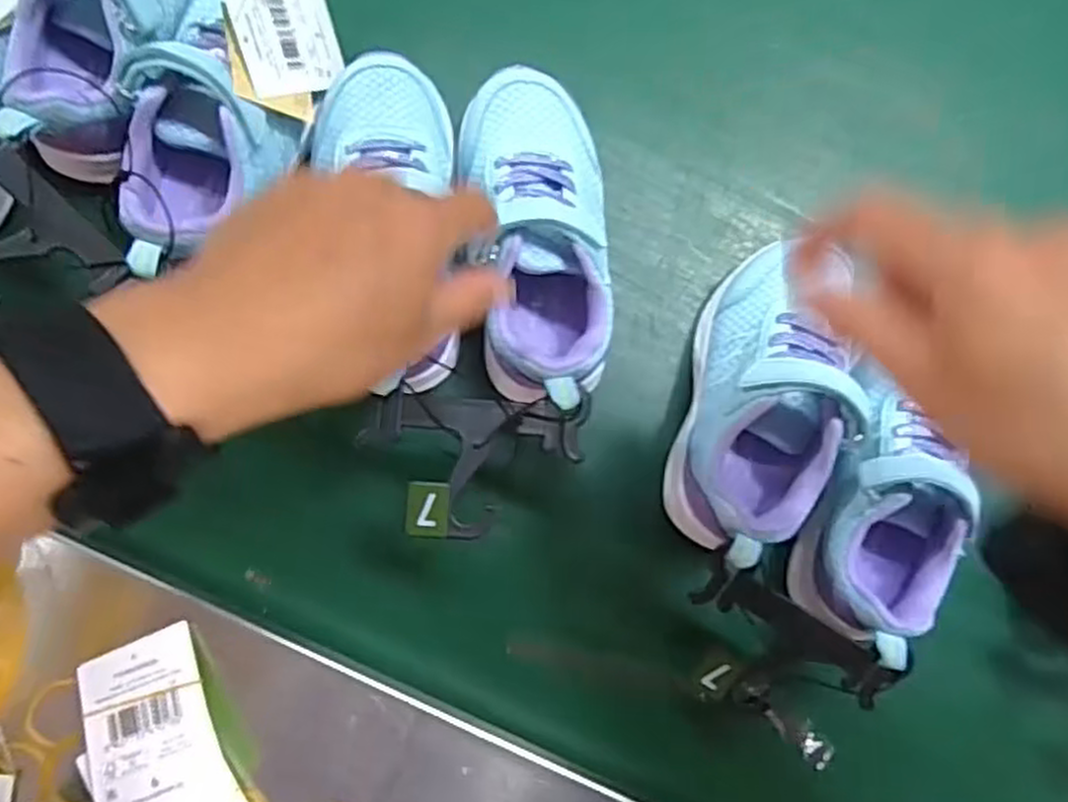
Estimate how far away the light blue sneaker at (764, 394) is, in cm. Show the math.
Opposite edges: (784, 240), (717, 549)
Actual size parallel to the image plane ~ 15.3 cm
Size in pixels = sqrt((784 - 717)**2 + (549 - 240)**2) = 316 px
Focal length ~ 770 px
Distance from the camera = focal length * actual size / size in pixels = 770 * 15.3 / 316 = 37.3 cm
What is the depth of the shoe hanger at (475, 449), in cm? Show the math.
Opposite edges: (356, 442), (579, 445)
Actual size parallel to the image plane ~ 9.9 cm
Size in pixels = sqrt((579 - 356)**2 + (445 - 442)**2) = 223 px
Distance from the camera = focal length * actual size / size in pixels = 770 * 9.9 / 223 = 34.2 cm
